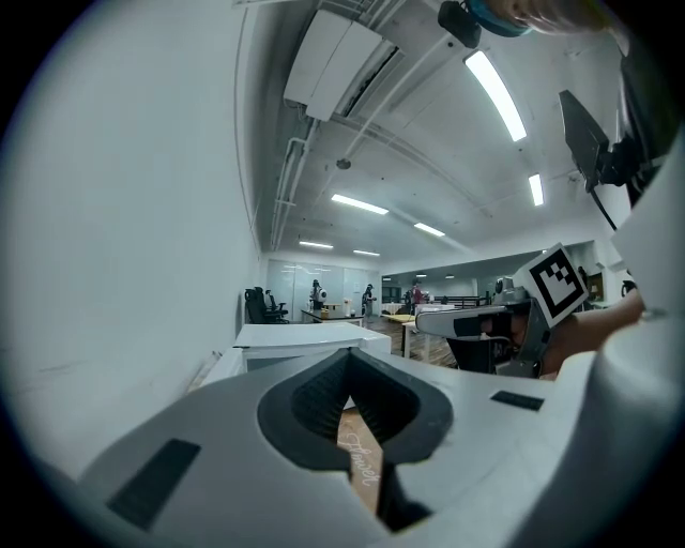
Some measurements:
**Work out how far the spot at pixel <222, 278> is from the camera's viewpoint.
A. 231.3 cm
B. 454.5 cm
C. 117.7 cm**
C

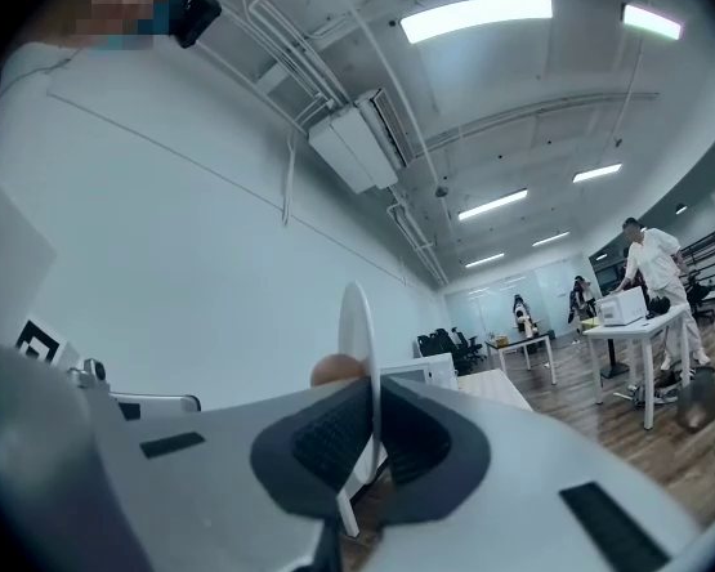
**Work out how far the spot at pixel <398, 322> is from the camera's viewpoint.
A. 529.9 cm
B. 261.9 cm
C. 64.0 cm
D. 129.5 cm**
B

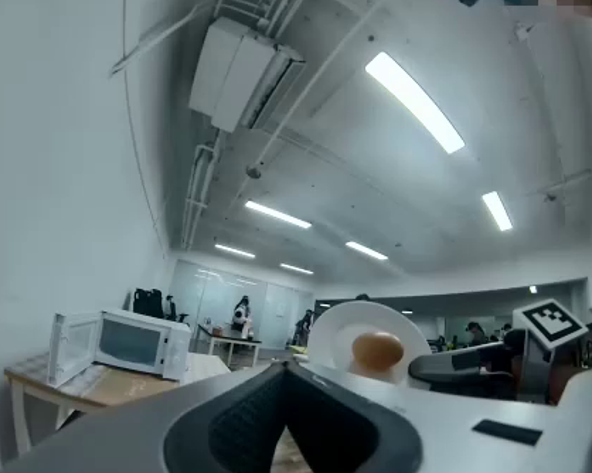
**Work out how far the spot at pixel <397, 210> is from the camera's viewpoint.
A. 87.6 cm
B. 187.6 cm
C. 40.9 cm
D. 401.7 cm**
D

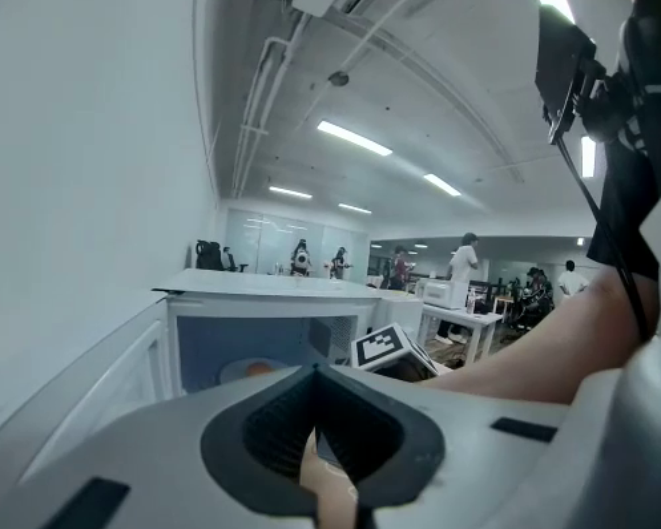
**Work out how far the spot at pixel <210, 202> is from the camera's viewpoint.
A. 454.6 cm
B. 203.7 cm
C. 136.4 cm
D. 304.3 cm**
D

